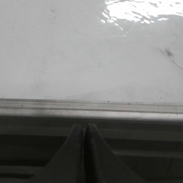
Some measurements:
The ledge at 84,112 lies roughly 9.4 cm from the fingertips.
